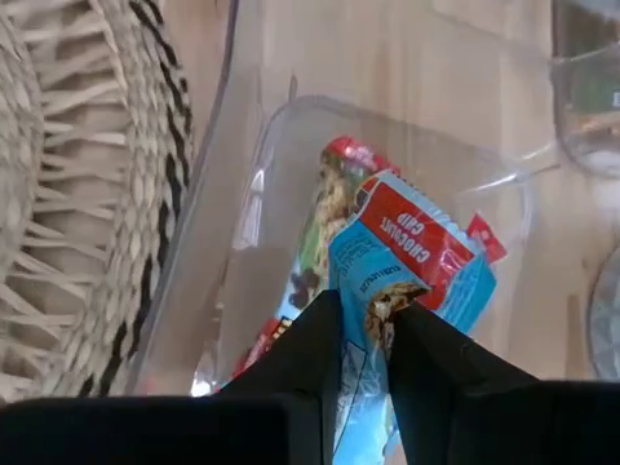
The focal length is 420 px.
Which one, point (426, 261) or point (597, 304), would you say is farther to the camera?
point (597, 304)

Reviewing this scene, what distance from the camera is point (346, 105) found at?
0.214 m

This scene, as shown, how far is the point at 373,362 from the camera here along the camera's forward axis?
0.092m

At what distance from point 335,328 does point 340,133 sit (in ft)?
0.485

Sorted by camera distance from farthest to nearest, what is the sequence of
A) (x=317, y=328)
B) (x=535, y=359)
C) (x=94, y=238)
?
(x=535, y=359) → (x=94, y=238) → (x=317, y=328)

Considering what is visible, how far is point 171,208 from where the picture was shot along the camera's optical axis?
191mm

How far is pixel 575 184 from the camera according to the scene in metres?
0.231

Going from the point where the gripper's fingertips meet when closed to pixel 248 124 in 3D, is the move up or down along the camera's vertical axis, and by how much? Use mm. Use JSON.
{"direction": "up", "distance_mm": 71}

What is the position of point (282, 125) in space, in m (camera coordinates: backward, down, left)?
(-0.208, -0.053, 0.014)

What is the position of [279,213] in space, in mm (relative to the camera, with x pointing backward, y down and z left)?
(-202, -9, 14)

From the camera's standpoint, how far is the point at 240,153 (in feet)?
0.666

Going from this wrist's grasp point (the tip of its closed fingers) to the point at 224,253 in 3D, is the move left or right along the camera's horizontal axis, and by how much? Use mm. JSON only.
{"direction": "left", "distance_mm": 54}

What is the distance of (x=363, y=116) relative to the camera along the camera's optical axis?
0.703 feet

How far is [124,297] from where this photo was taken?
0.600 feet

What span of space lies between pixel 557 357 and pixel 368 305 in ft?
0.593

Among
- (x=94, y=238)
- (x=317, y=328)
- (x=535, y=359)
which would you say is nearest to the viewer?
(x=317, y=328)

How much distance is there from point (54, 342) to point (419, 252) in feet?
0.528

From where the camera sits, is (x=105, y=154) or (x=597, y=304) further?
(x=597, y=304)

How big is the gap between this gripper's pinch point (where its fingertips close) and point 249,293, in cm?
9.7

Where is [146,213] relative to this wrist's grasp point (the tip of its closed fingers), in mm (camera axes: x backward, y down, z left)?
(-80, -27, 87)

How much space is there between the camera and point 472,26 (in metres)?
0.231

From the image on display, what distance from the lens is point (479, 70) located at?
22.8 centimetres

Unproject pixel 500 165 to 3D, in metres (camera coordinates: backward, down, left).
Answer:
(-0.223, -0.036, -0.104)

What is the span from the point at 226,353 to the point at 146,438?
16.2 centimetres

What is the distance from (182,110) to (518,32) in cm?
19.2

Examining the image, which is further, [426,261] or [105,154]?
[105,154]
